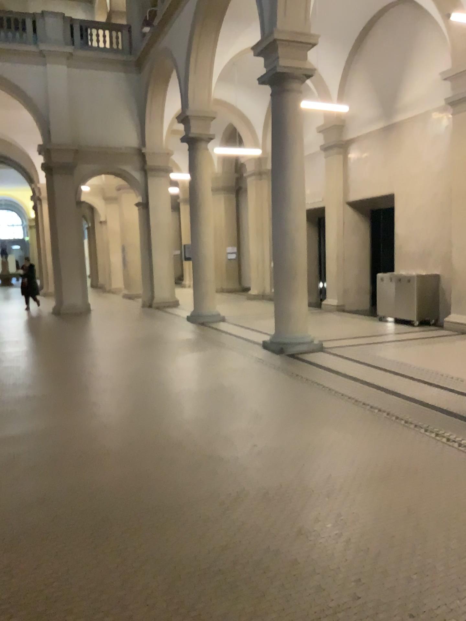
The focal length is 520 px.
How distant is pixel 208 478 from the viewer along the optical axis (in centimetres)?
367

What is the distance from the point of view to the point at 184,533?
295 centimetres

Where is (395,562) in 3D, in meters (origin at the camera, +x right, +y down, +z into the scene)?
(0.83, 1.31, 2.63)

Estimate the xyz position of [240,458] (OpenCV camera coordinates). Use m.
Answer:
(0.06, 1.19, 4.00)

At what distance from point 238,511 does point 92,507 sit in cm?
93

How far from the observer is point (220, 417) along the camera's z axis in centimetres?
498

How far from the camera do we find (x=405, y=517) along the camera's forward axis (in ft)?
10.1

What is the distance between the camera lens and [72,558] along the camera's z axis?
2.76 metres

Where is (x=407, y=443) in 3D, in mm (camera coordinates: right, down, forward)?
(1417, 1131, 4199)

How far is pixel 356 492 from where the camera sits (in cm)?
339

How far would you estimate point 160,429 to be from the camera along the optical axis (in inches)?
185

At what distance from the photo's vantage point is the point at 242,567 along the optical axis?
262 centimetres

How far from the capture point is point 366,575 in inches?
100.0

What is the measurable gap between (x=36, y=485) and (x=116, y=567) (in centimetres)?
126
